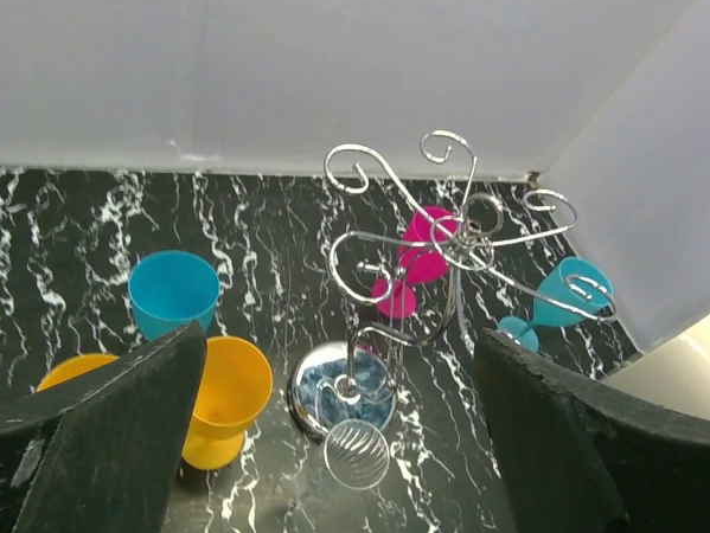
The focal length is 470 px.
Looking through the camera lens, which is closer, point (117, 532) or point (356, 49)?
point (117, 532)

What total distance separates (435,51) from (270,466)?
663 mm

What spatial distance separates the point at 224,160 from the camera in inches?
31.16

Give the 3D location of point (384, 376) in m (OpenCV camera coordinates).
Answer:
(0.039, 0.147, 0.623)

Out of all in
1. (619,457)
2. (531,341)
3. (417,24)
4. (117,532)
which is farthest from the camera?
(531,341)

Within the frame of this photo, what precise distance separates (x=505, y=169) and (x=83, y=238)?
84.8 centimetres

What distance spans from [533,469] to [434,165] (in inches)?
35.49

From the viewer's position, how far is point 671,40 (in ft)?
2.728

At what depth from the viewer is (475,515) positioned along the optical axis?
0.571m

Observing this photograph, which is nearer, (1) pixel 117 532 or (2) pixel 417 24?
(1) pixel 117 532

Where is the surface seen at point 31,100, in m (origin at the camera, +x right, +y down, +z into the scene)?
(-0.442, -0.228, 0.618)

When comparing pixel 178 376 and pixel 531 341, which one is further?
pixel 531 341

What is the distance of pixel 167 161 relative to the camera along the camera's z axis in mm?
750

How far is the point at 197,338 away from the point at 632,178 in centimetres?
97.6

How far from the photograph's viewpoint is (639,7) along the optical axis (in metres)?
0.787

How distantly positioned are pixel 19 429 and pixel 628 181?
3.417ft

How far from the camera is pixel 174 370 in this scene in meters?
0.123

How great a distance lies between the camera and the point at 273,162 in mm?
826

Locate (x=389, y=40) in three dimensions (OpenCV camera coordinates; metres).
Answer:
(0.053, -0.347, 0.717)

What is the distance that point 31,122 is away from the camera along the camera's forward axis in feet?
2.110

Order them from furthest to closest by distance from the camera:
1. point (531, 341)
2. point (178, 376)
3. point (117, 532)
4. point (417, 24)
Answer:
point (531, 341) → point (417, 24) → point (178, 376) → point (117, 532)

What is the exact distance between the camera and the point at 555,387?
9.2 centimetres

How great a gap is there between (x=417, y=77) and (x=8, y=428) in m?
0.814
